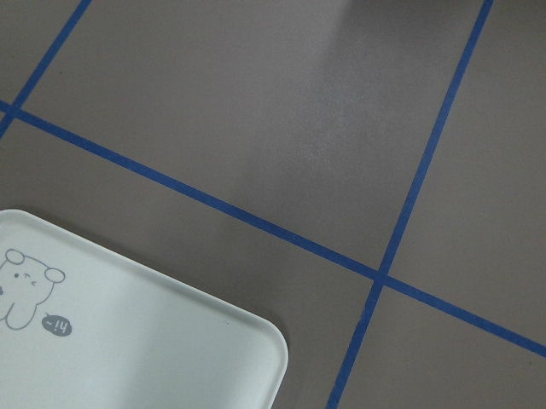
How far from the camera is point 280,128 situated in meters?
0.406

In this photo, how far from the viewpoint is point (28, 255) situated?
363 millimetres

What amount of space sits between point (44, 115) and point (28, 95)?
0.029m

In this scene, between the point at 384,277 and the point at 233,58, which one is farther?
the point at 233,58

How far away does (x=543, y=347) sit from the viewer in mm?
377

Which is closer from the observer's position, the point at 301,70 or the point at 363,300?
the point at 363,300

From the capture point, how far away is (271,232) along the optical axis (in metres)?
0.384

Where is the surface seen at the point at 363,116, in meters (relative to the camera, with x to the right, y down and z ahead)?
(0.095, -0.091, 0.413)

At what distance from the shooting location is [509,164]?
41.2 cm

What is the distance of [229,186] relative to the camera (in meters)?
0.390

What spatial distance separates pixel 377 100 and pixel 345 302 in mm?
212

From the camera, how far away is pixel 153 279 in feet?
1.199

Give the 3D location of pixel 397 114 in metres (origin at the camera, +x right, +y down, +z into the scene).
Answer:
(0.132, -0.094, 0.416)

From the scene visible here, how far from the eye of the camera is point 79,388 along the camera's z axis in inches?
13.53

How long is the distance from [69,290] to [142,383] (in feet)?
0.354

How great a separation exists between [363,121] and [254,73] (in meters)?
0.125

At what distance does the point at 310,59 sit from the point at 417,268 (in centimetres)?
24.4

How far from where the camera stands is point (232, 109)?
16.00 inches

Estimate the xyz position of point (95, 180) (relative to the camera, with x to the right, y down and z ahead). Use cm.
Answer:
(-17.3, -2.2, 38.3)

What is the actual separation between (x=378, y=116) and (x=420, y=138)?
49mm

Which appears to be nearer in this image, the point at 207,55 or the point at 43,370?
the point at 43,370
